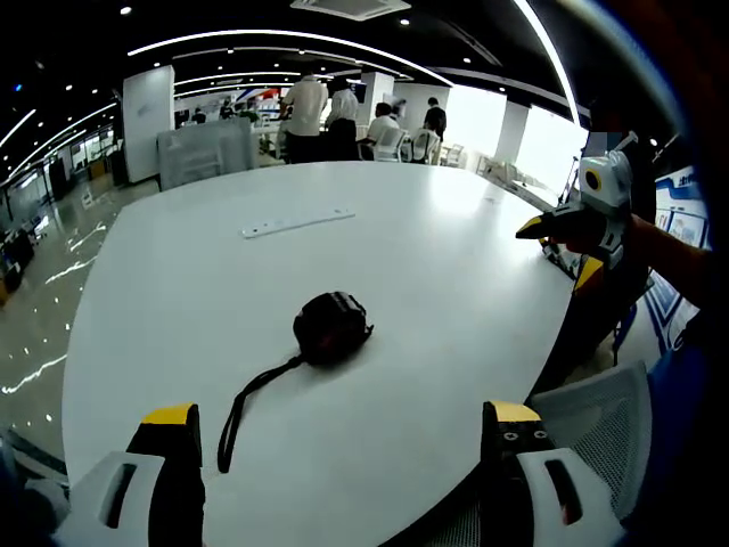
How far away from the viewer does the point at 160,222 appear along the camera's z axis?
0.52 m

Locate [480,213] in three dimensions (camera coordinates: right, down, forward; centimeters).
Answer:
(47.5, -27.6, 77.3)

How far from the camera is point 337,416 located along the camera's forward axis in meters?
0.24

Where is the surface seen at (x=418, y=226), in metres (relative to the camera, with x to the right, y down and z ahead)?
(0.177, -0.163, 0.604)

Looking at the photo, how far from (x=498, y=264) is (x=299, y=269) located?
46.7cm

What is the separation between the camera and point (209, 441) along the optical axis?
0.19 meters

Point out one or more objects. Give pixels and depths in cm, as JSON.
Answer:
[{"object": "tape measure", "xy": [332, 326], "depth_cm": 26.1}]

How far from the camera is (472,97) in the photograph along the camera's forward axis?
3.04 meters

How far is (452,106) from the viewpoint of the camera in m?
3.46

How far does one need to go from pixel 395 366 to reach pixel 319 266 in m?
0.22

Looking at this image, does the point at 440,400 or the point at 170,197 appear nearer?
the point at 440,400

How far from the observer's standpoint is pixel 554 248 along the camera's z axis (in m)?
0.59

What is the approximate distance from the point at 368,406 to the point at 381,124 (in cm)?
325.0

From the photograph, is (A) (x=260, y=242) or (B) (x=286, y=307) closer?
(B) (x=286, y=307)

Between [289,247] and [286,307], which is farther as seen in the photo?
[289,247]

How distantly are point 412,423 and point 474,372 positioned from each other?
0.12m

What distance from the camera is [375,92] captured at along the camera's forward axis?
3800mm

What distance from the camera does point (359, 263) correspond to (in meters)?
0.45
